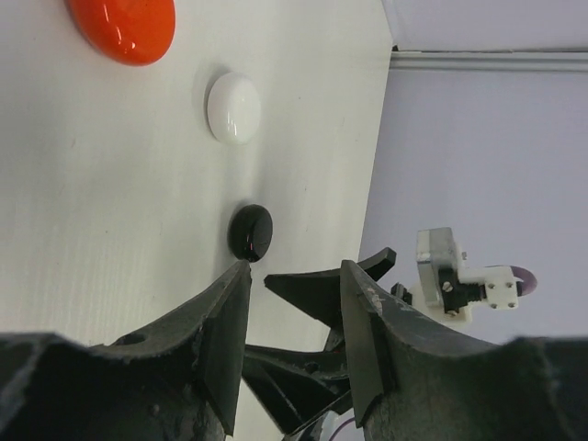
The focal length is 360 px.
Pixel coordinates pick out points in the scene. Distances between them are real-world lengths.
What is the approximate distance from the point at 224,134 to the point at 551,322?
78.3cm

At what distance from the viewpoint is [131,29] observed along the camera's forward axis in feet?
0.50

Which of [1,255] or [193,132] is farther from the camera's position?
[193,132]

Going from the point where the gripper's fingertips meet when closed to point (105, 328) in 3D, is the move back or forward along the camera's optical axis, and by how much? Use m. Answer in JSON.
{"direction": "forward", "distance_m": 0.040}

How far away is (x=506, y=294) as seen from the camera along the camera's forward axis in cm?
19.6

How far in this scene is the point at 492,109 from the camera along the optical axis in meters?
0.75

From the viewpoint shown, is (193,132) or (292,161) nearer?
(193,132)

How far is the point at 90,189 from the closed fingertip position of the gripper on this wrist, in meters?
0.10

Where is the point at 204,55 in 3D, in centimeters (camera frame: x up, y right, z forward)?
(10.4, -6.0, 22.5)

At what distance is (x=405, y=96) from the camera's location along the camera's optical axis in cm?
81.7

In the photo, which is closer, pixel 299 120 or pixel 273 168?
pixel 273 168

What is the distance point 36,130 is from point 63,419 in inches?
5.67

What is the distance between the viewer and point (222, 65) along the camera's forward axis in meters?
0.24

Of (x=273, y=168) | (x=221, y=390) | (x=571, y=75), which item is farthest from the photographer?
(x=571, y=75)

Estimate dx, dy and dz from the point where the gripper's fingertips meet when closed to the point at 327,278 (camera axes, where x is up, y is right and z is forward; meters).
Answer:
(-0.033, 0.027, 0.169)

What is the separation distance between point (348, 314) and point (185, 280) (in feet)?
0.52

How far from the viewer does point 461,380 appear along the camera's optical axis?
0.05 metres

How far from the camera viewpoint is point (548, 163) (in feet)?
2.34

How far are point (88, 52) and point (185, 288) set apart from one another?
5.98 inches

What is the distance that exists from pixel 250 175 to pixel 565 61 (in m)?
0.73

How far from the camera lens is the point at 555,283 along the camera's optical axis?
28.09 inches

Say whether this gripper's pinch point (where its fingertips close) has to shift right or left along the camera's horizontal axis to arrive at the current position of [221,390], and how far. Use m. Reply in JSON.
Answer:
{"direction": "left", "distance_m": 0.017}

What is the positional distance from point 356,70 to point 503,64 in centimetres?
38.4

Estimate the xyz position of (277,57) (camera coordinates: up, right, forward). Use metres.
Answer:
(0.141, -0.020, 0.311)

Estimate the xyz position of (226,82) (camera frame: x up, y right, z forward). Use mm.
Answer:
(90, -48, 233)

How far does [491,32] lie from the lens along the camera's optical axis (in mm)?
658

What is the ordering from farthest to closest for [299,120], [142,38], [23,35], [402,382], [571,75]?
[571,75], [299,120], [142,38], [23,35], [402,382]
